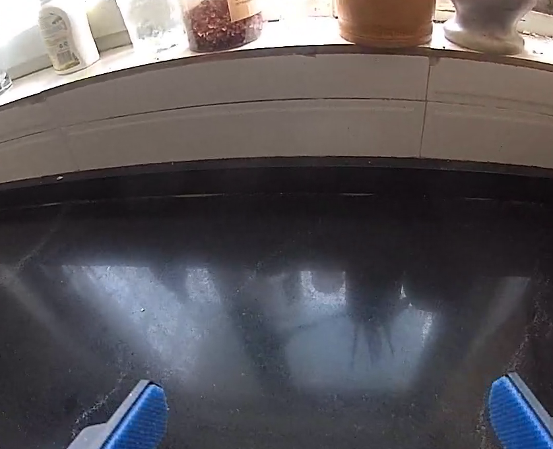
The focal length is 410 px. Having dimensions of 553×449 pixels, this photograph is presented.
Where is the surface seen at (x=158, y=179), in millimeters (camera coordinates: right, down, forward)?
(-148, -58, 493)

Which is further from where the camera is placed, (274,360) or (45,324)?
(45,324)

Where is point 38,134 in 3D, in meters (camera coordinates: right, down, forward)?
(-0.331, -0.132, 0.481)

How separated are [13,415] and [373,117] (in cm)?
49.0

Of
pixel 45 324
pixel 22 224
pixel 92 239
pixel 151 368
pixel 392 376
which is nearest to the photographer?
pixel 392 376

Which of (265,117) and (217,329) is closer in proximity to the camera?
(217,329)

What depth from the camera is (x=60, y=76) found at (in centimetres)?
44.5

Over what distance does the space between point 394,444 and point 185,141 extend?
1.269ft

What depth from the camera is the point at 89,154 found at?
50.0 centimetres

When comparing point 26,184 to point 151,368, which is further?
point 26,184

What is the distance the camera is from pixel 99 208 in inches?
20.52

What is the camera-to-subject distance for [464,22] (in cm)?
33.0

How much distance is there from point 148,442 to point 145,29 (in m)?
0.431

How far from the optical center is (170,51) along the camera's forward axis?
16.04 inches

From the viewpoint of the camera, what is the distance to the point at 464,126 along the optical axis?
1.279 feet

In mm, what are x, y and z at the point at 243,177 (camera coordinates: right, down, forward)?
(-39, -56, 472)

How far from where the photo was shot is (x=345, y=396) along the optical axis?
29.8cm

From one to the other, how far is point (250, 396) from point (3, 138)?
50.6 cm

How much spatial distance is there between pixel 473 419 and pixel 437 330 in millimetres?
88

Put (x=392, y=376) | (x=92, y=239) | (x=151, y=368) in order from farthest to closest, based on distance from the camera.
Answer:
(x=92, y=239)
(x=151, y=368)
(x=392, y=376)

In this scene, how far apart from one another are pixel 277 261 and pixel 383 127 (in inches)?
7.12

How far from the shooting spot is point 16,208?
568 millimetres

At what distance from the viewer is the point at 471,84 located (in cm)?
35.4
